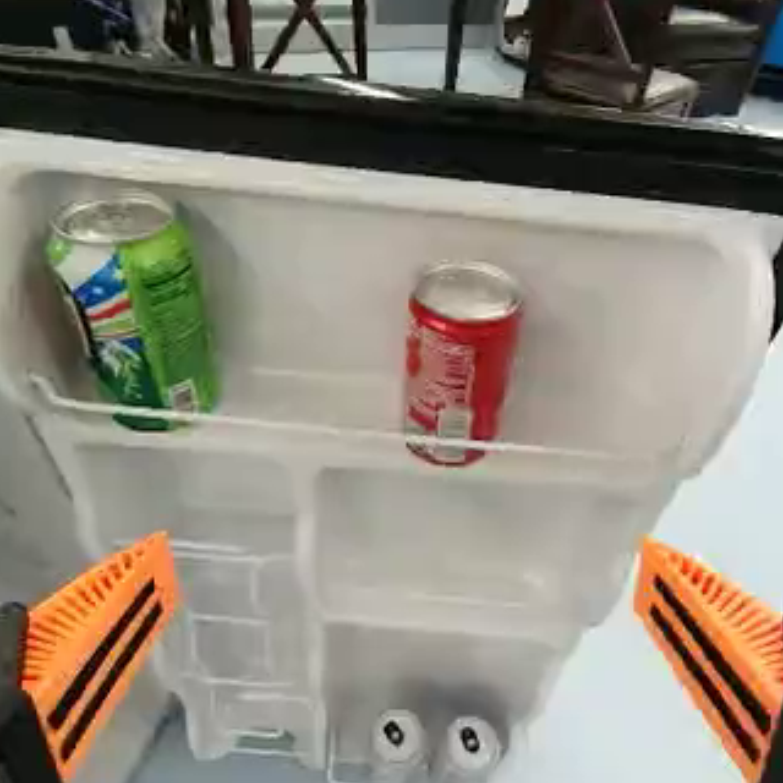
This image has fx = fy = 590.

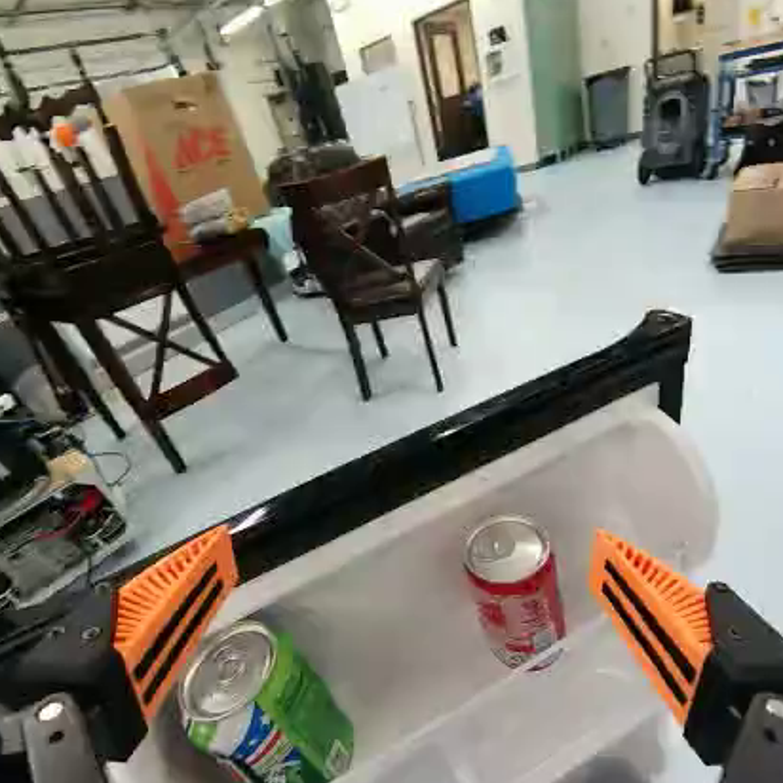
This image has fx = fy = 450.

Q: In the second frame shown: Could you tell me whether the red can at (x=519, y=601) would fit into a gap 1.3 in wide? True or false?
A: False
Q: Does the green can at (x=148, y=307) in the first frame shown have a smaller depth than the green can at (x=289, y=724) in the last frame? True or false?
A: False
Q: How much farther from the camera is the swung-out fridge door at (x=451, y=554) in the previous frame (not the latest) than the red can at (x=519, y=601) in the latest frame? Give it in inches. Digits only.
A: 7.5
